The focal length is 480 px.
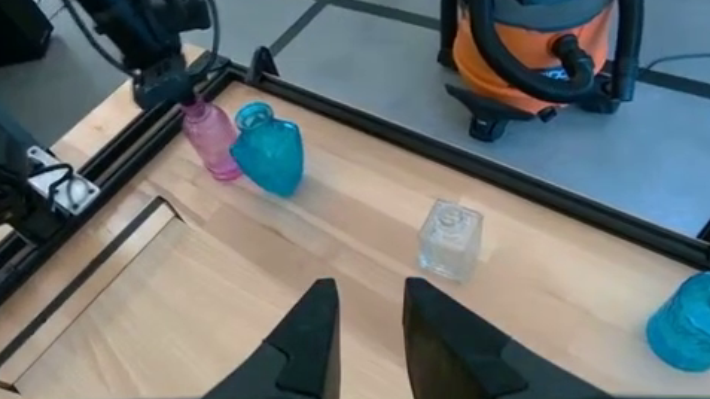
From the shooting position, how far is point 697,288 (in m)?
0.41

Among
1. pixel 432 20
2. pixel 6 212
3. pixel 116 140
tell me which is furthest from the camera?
pixel 432 20

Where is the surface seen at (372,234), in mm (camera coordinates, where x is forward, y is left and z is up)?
(594, -21, -43)

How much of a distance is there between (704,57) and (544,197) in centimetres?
179.6

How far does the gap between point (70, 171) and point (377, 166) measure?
0.45m

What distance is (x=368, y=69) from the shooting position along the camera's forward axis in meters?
2.13

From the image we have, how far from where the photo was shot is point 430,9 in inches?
91.05

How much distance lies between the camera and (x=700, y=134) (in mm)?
1685

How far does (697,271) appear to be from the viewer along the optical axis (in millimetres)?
509

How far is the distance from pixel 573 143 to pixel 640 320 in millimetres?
1376

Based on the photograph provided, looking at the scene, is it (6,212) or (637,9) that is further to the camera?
(637,9)

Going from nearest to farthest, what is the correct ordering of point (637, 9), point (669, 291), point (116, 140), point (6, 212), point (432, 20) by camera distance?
point (669, 291)
point (6, 212)
point (116, 140)
point (637, 9)
point (432, 20)

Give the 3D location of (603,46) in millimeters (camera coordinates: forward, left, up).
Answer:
(1530, -757, 464)

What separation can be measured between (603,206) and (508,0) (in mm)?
1119

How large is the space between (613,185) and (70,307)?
1.63 m

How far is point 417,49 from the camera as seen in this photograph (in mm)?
2153

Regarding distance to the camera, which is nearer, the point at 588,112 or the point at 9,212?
the point at 9,212

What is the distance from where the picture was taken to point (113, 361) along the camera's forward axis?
38.8 centimetres

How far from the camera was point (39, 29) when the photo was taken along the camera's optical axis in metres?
2.59

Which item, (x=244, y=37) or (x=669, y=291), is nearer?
(x=669, y=291)

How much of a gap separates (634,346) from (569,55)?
1.18 meters

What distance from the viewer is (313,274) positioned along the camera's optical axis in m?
0.57

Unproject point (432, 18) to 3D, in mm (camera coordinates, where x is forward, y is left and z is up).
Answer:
(2262, -350, 824)
